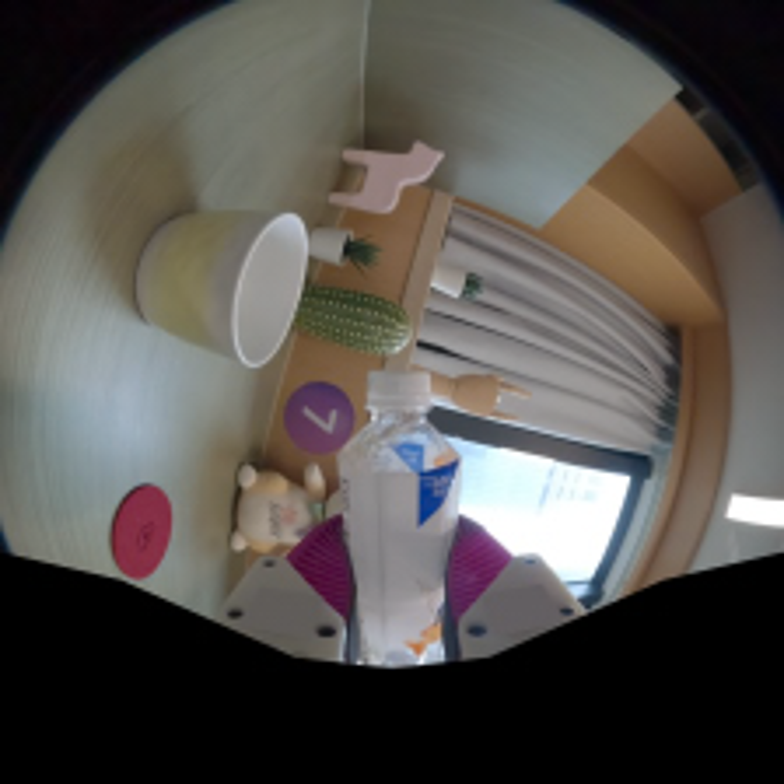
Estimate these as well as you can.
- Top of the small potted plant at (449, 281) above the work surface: 28.9 centimeters
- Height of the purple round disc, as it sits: 11.7 centimeters
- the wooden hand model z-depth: 60.3 centimeters
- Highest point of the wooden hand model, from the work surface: 41.5 centimeters
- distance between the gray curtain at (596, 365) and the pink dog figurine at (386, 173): 86.8 centimeters
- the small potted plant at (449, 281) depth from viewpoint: 52.9 centimeters
